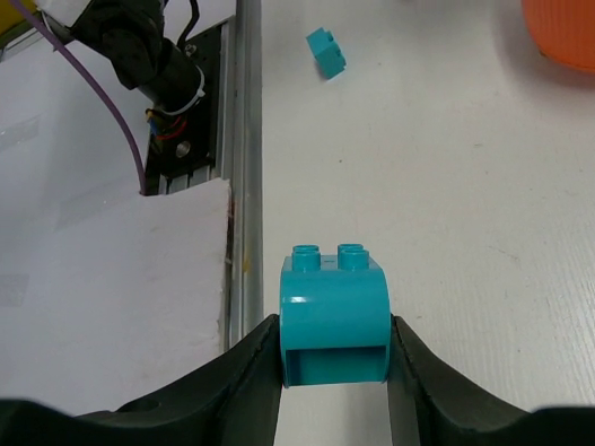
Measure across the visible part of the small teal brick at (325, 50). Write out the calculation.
Actual size ≈ 4.3 cm
Endpoints: (316, 31), (337, 73)
Size in the image = √((337 - 316)² + (73 - 31)²) = 47 px
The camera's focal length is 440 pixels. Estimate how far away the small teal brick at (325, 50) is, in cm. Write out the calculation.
Depth = focal length × actual size / size in the image = 440 × 4.3 / 47 = 40.3 cm
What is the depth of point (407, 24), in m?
0.42
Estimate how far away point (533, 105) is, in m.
0.34
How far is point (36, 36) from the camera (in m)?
0.79
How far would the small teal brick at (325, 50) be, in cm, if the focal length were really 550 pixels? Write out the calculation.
Depth = focal length × actual size / size in the image = 550 × 4.3 / 47 = 50.3 cm
